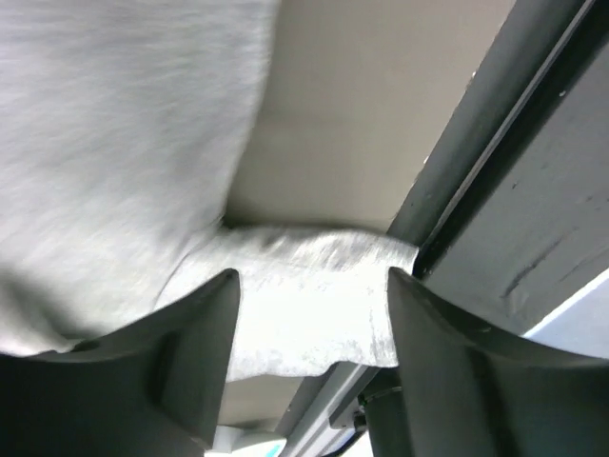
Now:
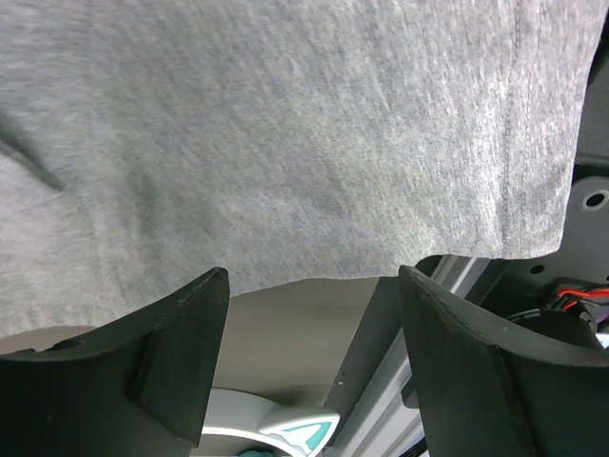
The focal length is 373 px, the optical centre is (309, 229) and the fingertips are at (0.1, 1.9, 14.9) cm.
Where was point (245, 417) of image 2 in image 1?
[222, 442]
